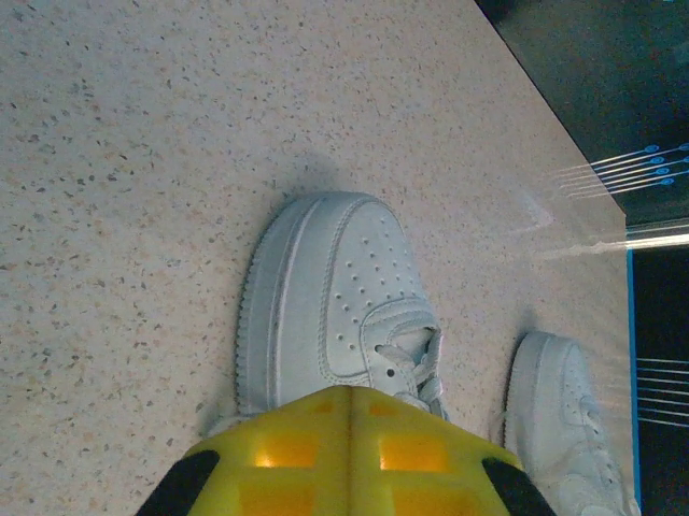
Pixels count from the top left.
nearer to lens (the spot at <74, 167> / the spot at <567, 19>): spot at <74, 167>
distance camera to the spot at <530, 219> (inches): 19.7
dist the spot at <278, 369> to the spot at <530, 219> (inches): 16.1
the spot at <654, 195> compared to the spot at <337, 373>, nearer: spot at <337, 373>
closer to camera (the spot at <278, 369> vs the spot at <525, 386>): spot at <278, 369>
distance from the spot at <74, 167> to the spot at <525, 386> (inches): 15.2
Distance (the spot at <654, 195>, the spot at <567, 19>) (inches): 17.8
